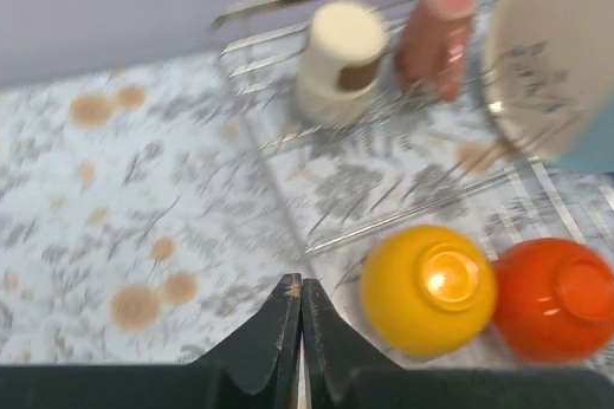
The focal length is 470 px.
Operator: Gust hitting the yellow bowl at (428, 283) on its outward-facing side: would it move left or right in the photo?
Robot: left
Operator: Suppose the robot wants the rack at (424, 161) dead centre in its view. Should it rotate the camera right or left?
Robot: right
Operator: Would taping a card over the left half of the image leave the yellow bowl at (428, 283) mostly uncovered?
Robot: yes
